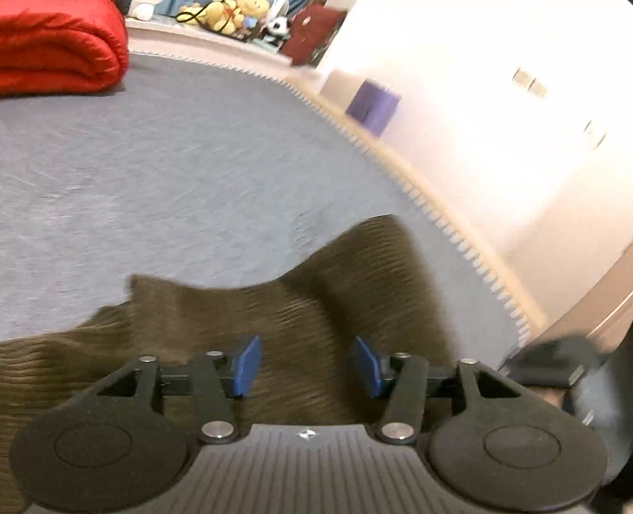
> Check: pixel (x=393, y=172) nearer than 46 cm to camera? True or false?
False.
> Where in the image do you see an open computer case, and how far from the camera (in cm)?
I'd need a view that shows the open computer case, and this one doesn't.
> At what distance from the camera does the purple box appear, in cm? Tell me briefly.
Maybe 124.2 cm.
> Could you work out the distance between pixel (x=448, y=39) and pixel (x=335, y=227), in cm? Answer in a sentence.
It comes to 123.2 cm.
